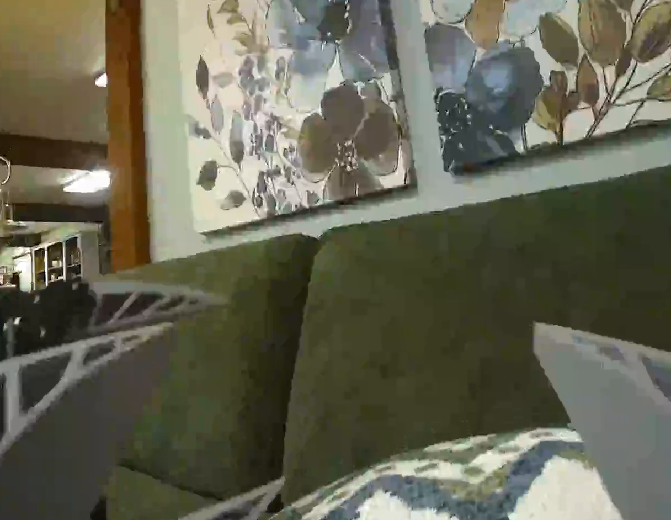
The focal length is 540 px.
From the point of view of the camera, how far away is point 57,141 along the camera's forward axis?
15.793 feet

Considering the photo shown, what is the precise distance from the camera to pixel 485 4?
0.999m

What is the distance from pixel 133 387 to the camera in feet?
0.328

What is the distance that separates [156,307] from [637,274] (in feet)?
1.624

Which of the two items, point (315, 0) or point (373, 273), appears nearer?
point (373, 273)

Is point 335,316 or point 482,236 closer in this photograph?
point 482,236

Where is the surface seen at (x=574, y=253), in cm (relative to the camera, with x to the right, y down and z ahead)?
(27.1, -0.3, 59.5)

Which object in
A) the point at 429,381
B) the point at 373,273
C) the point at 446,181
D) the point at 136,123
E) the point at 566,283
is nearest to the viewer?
the point at 566,283

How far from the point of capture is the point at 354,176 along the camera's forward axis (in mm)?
1256

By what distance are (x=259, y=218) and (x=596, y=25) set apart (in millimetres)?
961

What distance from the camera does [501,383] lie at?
0.600 m

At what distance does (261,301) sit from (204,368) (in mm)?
161

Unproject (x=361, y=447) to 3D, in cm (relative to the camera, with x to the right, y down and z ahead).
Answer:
(3.2, 24.3, 70.6)

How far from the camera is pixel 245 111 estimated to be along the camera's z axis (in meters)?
1.492

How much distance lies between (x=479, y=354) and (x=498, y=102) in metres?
0.577

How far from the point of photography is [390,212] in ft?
3.992

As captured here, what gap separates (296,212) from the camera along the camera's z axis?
1394 millimetres

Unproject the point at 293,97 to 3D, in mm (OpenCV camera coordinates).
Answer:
(-114, -417, 1365)

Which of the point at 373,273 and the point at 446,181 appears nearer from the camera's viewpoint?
the point at 373,273

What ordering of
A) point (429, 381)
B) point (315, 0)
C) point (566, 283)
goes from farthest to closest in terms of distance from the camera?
point (315, 0), point (429, 381), point (566, 283)

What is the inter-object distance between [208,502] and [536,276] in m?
0.624

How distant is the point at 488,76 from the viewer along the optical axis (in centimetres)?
101.1

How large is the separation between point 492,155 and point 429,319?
18.33 inches
